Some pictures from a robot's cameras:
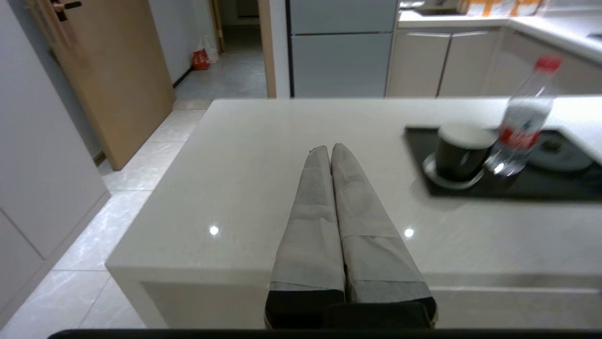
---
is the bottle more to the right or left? right
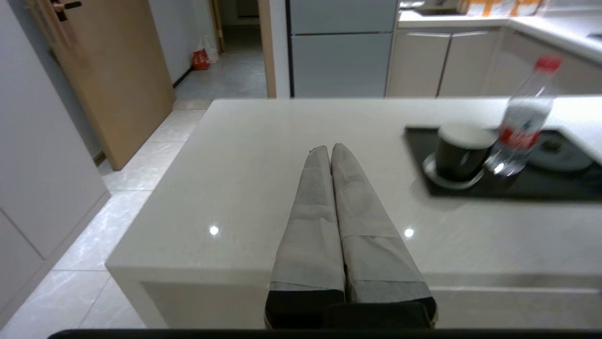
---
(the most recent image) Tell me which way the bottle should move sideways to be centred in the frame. left
